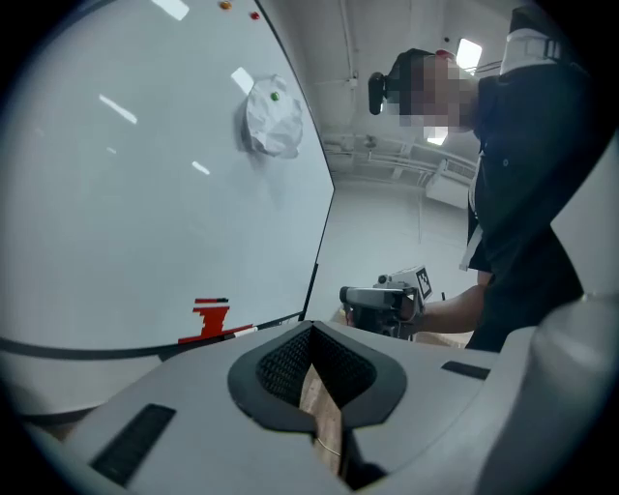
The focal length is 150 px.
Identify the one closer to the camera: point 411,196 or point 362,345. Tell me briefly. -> Looks like point 362,345.
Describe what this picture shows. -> A fisheye view past a black and grey gripper shows a large whiteboard on the left and a person in dark clothing on the right holding a device.
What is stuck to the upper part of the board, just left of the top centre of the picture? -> It is a crumpled white sheet, held up by a small green magnet.
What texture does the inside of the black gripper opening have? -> A fine bumpy grid
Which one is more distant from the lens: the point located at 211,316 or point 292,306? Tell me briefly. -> I think point 292,306.
